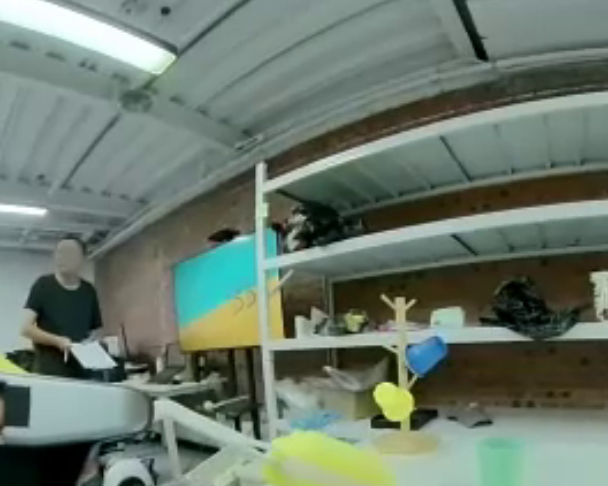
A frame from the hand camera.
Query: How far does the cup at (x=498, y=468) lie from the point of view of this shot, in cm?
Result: ~33.5 cm
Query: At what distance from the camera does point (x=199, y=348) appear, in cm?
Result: ~258.8 cm
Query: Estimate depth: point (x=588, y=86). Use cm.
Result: ~159.3 cm
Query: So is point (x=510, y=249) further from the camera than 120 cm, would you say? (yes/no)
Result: yes
